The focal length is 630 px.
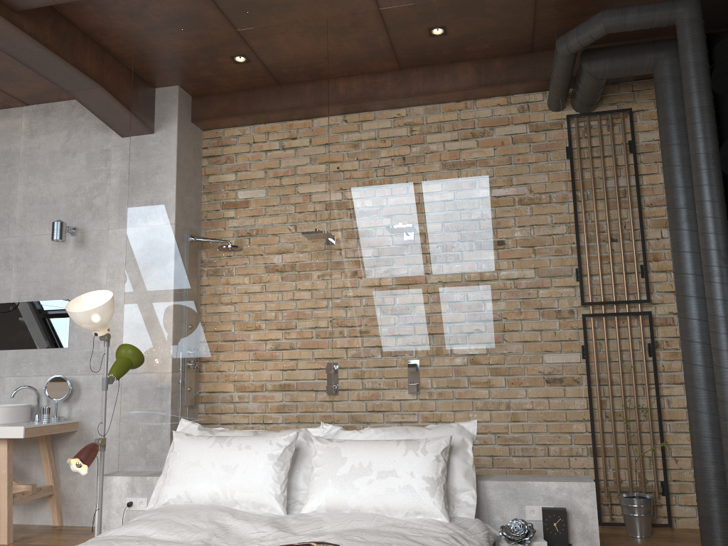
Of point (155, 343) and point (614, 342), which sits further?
point (614, 342)

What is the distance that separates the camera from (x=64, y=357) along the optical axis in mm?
4885

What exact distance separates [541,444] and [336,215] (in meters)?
1.78

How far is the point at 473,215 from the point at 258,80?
169 centimetres

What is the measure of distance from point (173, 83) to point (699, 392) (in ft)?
12.6

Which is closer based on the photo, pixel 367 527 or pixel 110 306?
pixel 367 527

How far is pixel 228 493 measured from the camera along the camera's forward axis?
123 inches

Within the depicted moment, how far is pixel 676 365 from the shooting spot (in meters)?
4.30

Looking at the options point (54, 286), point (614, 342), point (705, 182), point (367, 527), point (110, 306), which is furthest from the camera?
point (54, 286)

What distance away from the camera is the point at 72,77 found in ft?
13.8

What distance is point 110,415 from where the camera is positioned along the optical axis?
4728 mm

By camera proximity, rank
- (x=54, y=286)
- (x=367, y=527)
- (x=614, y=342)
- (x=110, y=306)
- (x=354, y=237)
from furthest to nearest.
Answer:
1. (x=54, y=286)
2. (x=614, y=342)
3. (x=354, y=237)
4. (x=110, y=306)
5. (x=367, y=527)

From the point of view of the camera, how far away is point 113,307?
3598 millimetres

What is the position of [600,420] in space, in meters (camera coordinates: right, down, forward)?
(1.61, 1.00, 4.28)

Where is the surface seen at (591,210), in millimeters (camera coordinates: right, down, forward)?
(1628, -444, 4503)

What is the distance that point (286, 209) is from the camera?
3973 millimetres

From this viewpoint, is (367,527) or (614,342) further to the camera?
(614,342)

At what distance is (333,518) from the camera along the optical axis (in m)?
2.87

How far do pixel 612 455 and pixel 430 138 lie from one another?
2.43 metres

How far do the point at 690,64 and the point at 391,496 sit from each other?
2.79 m

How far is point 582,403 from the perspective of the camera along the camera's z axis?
3.42 metres

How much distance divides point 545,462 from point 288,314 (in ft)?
5.58

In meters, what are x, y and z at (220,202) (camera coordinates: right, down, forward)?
(-0.93, -0.46, 4.08)
